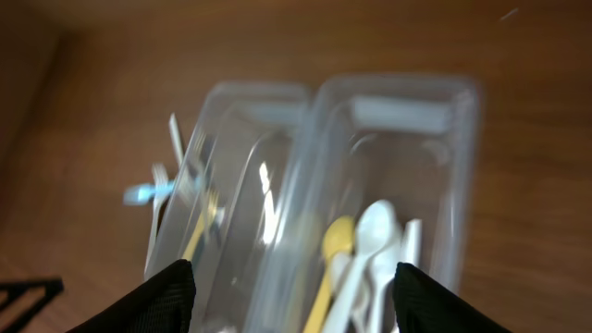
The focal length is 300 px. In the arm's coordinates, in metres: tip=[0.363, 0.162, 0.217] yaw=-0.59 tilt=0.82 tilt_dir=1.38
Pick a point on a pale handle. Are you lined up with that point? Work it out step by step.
Pale handle: pixel (338, 318)
Spot straight below the gripper: (380, 266)
Offset right in the picture ≈ -0.045 m
Offset up in the picture ≈ -0.049 m
Picture right, in the arm's axes = (cos(yaw), sin(yaw)) = (cos(-0.59), sin(-0.59)) = (0.831, -0.556)
Picture up, in the arm's axes = (-sin(yaw), cos(yaw)) = (0.556, 0.831)
Move = offset right × picture right + offset up × picture up = -0.045 × (0.831, -0.556) + (-0.049) × (0.556, 0.831) = (-0.065, -0.016) m
Target = tip + move = (0.363, 0.162) + (-0.065, -0.016) = (0.298, 0.146) m
Distance to move = √((-0.065)² + (-0.016)²) = 0.067 m
Lined up (within 0.02 m)? 0.067 ≥ 0.02, so no
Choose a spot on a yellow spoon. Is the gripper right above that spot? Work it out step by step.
Yellow spoon: pixel (338, 240)
Spot straight below the gripper: (380, 266)
Offset right in the picture ≈ -0.042 m
Offset up in the picture ≈ 0.026 m
Picture right, in the arm's axes = (cos(yaw), sin(yaw)) = (cos(-0.59), sin(-0.59)) = (0.831, -0.556)
Picture up, in the arm's axes = (-sin(yaw), cos(yaw)) = (0.556, 0.831)
Move = offset right × picture right + offset up × picture up = -0.042 × (0.831, -0.556) + 0.026 × (0.556, 0.831) = (-0.020, 0.045) m
Target = tip + move = (0.363, 0.162) + (-0.020, 0.045) = (0.343, 0.207) m
Distance to move = √((-0.020)² + 0.045²) = 0.049 m
Lined up (within 0.02 m)? 0.049 ≥ 0.02, so no
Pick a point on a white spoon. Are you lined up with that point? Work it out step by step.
White spoon: pixel (375, 228)
Spot straight below the gripper: (380, 266)
Offset right in the picture ≈ -0.003 m
Offset up in the picture ≈ 0.037 m
Picture right, in the arm's axes = (cos(yaw), sin(yaw)) = (cos(-0.59), sin(-0.59)) = (0.831, -0.556)
Picture up, in the arm's axes = (-sin(yaw), cos(yaw)) = (0.556, 0.831)
Move = offset right × picture right + offset up × picture up = -0.003 × (0.831, -0.556) + 0.037 × (0.556, 0.831) = (0.018, 0.032) m
Target = tip + move = (0.363, 0.162) + (0.018, 0.032) = (0.381, 0.194) m
Distance to move = √(0.018² + 0.032²) = 0.037 m
Lined up (within 0.02 m)? 0.037 ≥ 0.02, so no
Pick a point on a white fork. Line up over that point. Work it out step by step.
White fork: pixel (159, 171)
Spot straight below the gripper: (380, 266)
Offset right in the picture ≈ -0.316 m
Offset up in the picture ≈ 0.132 m
Picture right, in the arm's axes = (cos(yaw), sin(yaw)) = (cos(-0.59), sin(-0.59)) = (0.831, -0.556)
Picture up, in the arm's axes = (-sin(yaw), cos(yaw)) = (0.556, 0.831)
Move = offset right × picture right + offset up × picture up = -0.316 × (0.831, -0.556) + 0.132 × (0.556, 0.831) = (-0.189, 0.285) m
Target = tip + move = (0.363, 0.162) + (-0.189, 0.285) = (0.174, 0.447) m
Distance to move = √((-0.189)² + 0.285²) = 0.342 m
Lined up before the move (within 0.02 m)? 0.342 ≥ 0.02, so no
